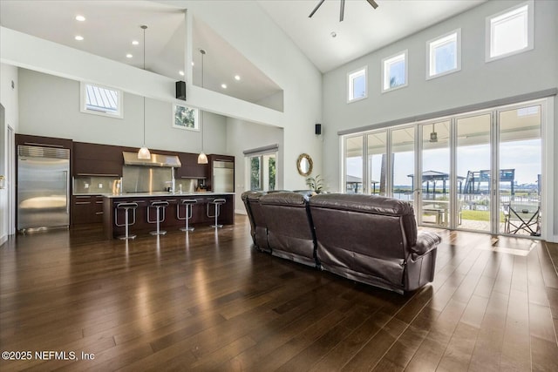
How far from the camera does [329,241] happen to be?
2957mm

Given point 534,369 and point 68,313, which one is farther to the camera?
point 68,313

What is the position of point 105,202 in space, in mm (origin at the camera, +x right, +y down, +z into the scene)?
(-3765, 360, 5547)

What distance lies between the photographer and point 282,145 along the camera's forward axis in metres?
7.54

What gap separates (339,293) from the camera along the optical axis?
2.54 m

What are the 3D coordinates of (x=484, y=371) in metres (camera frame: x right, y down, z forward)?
(1.19, 1.08, 1.48)

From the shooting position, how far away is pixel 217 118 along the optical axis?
33.7 ft

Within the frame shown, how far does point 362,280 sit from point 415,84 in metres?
5.82

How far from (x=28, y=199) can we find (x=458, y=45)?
34.5 feet

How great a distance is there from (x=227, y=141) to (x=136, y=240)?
6.27 meters

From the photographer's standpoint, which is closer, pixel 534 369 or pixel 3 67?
pixel 534 369

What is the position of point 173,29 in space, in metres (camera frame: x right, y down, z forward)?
(-2.47, -3.67, 5.96)

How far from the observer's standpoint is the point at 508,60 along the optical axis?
16.9 ft

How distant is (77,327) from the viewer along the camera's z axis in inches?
76.6

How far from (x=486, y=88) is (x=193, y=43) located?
6.80m

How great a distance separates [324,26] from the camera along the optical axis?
660cm

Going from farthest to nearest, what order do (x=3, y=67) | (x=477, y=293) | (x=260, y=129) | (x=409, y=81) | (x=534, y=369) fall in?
(x=260, y=129)
(x=409, y=81)
(x=3, y=67)
(x=477, y=293)
(x=534, y=369)

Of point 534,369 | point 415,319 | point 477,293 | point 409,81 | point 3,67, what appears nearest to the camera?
point 534,369

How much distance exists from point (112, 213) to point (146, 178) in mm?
3551

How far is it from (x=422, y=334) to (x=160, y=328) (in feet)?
6.30

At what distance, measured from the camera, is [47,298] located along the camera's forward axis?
2.43 metres

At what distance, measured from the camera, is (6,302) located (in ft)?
7.63
